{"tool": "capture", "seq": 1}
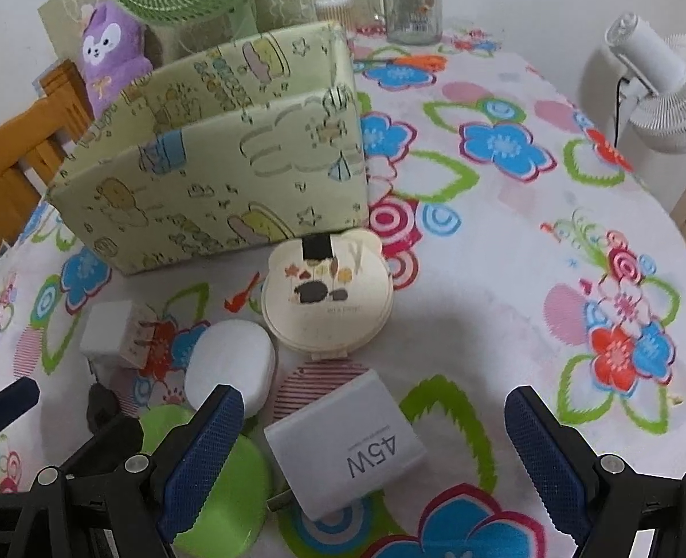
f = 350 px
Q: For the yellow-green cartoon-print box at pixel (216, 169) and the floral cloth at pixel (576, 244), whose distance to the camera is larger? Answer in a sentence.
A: Comparing the floral cloth at pixel (576, 244) and the yellow-green cartoon-print box at pixel (216, 169), the more distant object is the floral cloth.
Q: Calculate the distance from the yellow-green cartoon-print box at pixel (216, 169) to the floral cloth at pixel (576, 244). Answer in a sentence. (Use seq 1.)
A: The yellow-green cartoon-print box at pixel (216, 169) and the floral cloth at pixel (576, 244) are 8.5 in apart.
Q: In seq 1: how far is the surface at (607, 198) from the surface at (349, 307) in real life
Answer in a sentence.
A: A string stretched from the surface at (349, 307) to the surface at (607, 198) would measure 8.4 in.
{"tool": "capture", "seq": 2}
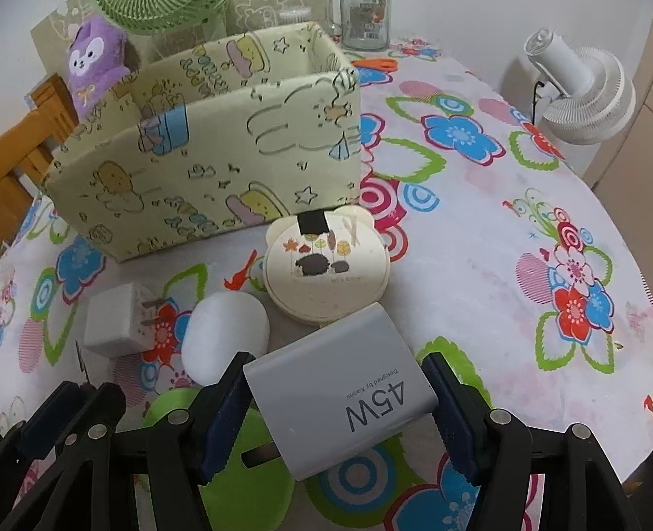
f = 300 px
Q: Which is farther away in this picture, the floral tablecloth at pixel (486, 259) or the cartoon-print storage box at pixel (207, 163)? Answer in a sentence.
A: From the camera's viewpoint, the farther of the floral tablecloth at pixel (486, 259) and the cartoon-print storage box at pixel (207, 163) is the floral tablecloth.
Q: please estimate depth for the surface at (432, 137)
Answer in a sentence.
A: The distance between the lens and the surface at (432, 137) is 9.4 in.
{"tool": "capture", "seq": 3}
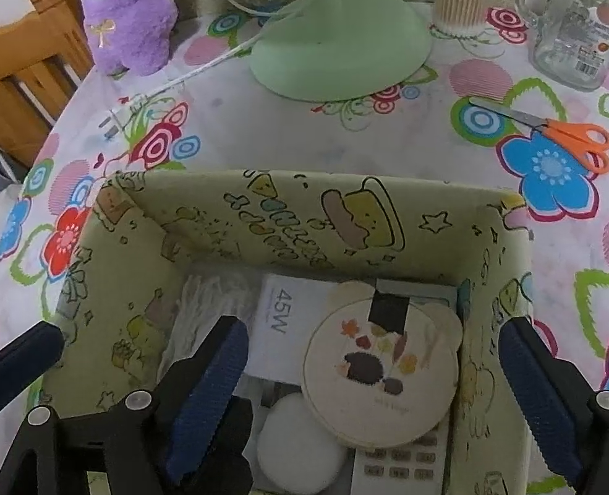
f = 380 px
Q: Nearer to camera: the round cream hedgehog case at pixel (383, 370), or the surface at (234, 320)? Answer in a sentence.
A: Between the round cream hedgehog case at pixel (383, 370) and the surface at (234, 320), the one that comes first in depth is the surface at (234, 320).
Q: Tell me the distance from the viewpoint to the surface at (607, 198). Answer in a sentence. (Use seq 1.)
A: From the lens, the surface at (607, 198) is about 8.2 in away.
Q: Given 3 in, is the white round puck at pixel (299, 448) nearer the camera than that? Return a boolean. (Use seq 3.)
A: False
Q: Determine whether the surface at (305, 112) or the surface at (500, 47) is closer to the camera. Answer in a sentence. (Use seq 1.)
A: Measured from the camera, the closer of the surface at (305, 112) and the surface at (500, 47) is the surface at (305, 112).
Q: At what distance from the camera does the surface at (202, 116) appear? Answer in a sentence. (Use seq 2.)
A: As far as I can tell, the surface at (202, 116) is 4.5 in from the camera.
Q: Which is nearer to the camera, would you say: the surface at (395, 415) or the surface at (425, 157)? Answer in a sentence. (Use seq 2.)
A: Of the surface at (395, 415) and the surface at (425, 157), the camera is closer to the surface at (395, 415).
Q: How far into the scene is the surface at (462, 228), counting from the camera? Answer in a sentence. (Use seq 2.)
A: Measured from the camera, the surface at (462, 228) is 7.3 in away.
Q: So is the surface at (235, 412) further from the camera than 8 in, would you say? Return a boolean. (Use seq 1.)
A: False
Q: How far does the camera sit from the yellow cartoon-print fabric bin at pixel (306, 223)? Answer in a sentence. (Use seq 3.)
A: Along the camera's viewing axis, the yellow cartoon-print fabric bin at pixel (306, 223) is 6.7 in out.
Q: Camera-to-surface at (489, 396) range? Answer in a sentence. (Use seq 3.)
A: In camera coordinates, the surface at (489, 396) has a depth of 4.7 in.
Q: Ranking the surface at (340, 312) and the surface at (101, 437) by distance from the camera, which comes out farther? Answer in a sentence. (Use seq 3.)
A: Of the surface at (340, 312) and the surface at (101, 437), the more distant from the viewpoint is the surface at (340, 312).
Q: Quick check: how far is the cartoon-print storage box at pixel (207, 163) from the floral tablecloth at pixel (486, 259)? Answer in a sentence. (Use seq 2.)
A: Taking depth into account, the cartoon-print storage box at pixel (207, 163) and the floral tablecloth at pixel (486, 259) are 6.8 in apart.
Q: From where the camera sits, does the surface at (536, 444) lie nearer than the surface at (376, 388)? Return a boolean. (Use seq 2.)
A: True
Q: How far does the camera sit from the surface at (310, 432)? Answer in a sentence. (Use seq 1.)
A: The camera sees the surface at (310, 432) at a depth of 5.3 in.
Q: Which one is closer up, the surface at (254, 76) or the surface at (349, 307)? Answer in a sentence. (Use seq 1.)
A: For the surface at (254, 76) versus the surface at (349, 307), closer to the camera is the surface at (349, 307).
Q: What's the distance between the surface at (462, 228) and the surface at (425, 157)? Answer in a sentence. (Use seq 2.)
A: Taking depth into account, the surface at (462, 228) and the surface at (425, 157) are 3.0 in apart.
